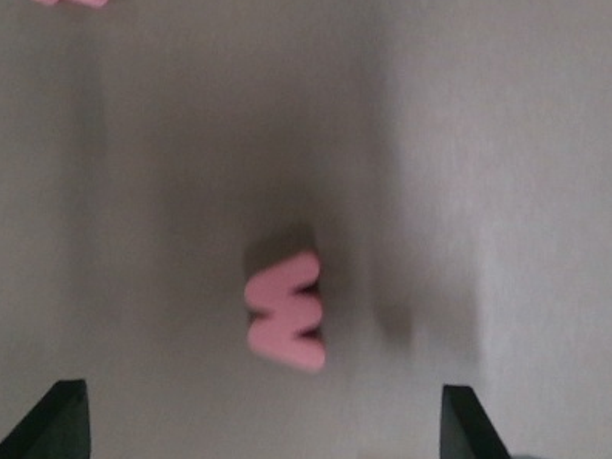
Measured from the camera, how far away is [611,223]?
7.39 inches

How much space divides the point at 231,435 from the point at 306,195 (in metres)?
0.084

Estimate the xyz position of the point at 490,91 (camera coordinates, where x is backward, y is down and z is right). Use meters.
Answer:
(-0.185, -0.043, 0.058)

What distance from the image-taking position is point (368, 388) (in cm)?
20.0

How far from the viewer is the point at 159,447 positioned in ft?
0.678

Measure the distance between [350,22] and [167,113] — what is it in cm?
6.6

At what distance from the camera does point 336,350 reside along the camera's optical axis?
0.652 ft

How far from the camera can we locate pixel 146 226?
0.198 meters

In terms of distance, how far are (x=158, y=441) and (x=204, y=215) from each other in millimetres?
78

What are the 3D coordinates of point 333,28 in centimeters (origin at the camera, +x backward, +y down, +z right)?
(-18.6, -6.4, 0.9)

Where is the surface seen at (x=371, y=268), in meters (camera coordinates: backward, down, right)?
(-0.195, 0.012, 0.021)

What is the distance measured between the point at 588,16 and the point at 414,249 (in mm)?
91

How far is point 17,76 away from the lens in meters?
0.195

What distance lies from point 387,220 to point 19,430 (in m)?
0.116

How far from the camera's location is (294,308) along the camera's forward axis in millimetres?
193

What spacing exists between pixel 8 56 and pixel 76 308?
0.087m

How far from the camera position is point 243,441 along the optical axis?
204 millimetres

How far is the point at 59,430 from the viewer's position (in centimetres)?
13.6
